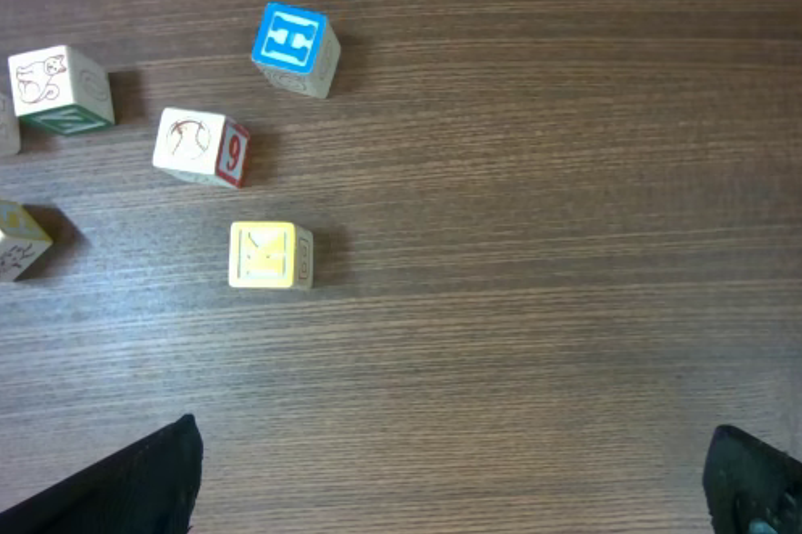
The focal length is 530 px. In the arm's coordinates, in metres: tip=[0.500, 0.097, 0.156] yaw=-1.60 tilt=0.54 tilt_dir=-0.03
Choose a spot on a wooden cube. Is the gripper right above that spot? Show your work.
Wooden cube: at (58, 81)
Where the gripper would land: (453, 365)
Error right in the picture ≈ -0.190 m
Error up in the picture ≈ 0.135 m
Picture right, in the arm's axes = (cos(yaw), sin(yaw)) = (cos(-1.60), sin(-1.60)) = (-0.029, -1.000)
Picture up, in the arm's axes = (-sin(yaw), cos(yaw)) = (1.000, -0.029)
Move = error right × picture right + error up × picture up = -0.190 × (-0.029, -1.000) + 0.135 × (1.000, -0.029) = (0.141, 0.186) m
Target = tip + move = (0.500, 0.097) + (0.141, 0.186) = (0.641, 0.283) m
Length of the move = √(0.141² + 0.186²) = 0.233 m
Lined up (within 0.02 m)? 0.233 ≥ 0.02, so no
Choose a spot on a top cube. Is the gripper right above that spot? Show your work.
Top cube: at (294, 55)
Where the gripper would land: (453, 365)
Error right in the picture ≈ -0.076 m
Error up in the picture ≈ 0.147 m
Picture right, in the arm's axes = (cos(yaw), sin(yaw)) = (cos(-1.60), sin(-1.60)) = (-0.029, -1.000)
Picture up, in the arm's axes = (-sin(yaw), cos(yaw)) = (1.000, -0.029)
Move = error right × picture right + error up × picture up = -0.076 × (-0.029, -1.000) + 0.147 × (1.000, -0.029) = (0.149, 0.072) m
Target = tip + move = (0.500, 0.097) + (0.149, 0.072) = (0.649, 0.169) m
Length of the move = √(0.149² + 0.072²) = 0.165 m
Lined up (within 0.02 m)? 0.165 ≥ 0.02, so no
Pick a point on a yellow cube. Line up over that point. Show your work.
Yellow cube: at (273, 244)
Where the gripper would land: (453, 365)
Error right in the picture ≈ -0.082 m
Error up in the picture ≈ 0.056 m
Picture right, in the arm's axes = (cos(yaw), sin(yaw)) = (cos(-1.60), sin(-1.60)) = (-0.029, -1.000)
Picture up, in the arm's axes = (-sin(yaw), cos(yaw)) = (1.000, -0.029)
Move = error right × picture right + error up × picture up = -0.082 × (-0.029, -1.000) + 0.056 × (1.000, -0.029) = (0.058, 0.080) m
Target = tip + move = (0.500, 0.097) + (0.058, 0.080) = (0.558, 0.177) m
Length of the move = √(0.058² + 0.080²) = 0.099 m
Lined up already (within 0.02 m)? 0.099 ≥ 0.02, so no
